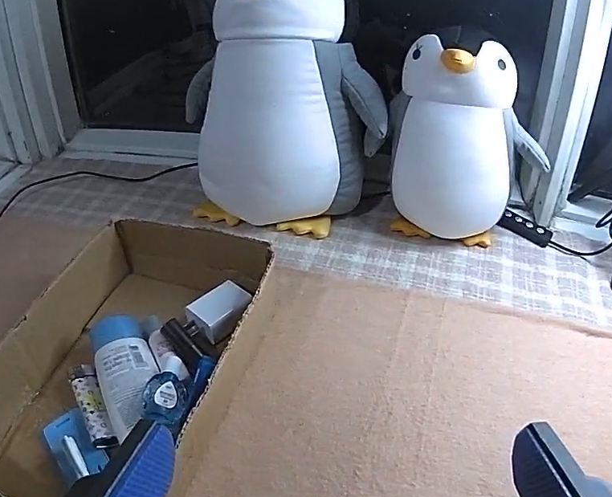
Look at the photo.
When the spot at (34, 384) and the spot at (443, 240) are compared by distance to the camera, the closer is the spot at (34, 384).
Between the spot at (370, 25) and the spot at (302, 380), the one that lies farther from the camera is the spot at (370, 25).
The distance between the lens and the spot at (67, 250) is 50.5 cm.
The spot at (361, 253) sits 48.8 cm from the camera.
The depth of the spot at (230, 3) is 41.8 cm.
